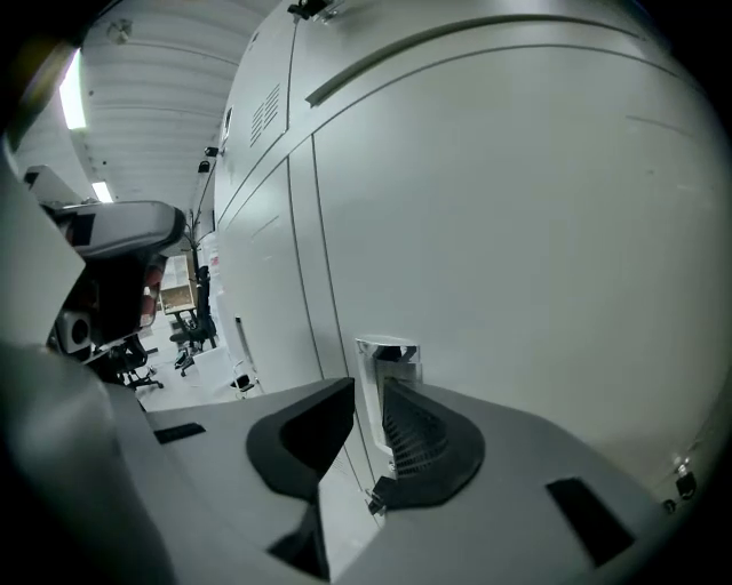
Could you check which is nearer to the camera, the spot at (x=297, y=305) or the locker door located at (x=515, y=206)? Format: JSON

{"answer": "locker door located at (x=515, y=206)"}

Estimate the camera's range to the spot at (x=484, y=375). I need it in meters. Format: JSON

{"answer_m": 0.068}

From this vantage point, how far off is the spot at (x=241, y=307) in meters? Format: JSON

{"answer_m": 0.229}

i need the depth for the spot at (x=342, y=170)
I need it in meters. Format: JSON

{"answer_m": 0.088}

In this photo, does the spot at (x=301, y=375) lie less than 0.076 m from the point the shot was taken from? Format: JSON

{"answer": false}

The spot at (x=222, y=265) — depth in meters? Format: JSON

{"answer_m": 0.264}

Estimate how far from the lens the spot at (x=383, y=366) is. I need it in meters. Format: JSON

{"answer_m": 0.099}

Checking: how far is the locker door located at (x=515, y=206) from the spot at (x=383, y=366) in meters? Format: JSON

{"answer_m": 0.102}

